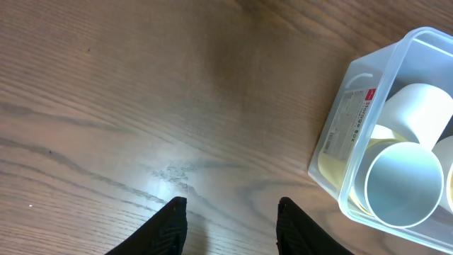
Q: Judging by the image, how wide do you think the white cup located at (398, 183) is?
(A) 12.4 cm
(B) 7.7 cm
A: B
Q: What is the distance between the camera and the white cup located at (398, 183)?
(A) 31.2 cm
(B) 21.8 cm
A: B
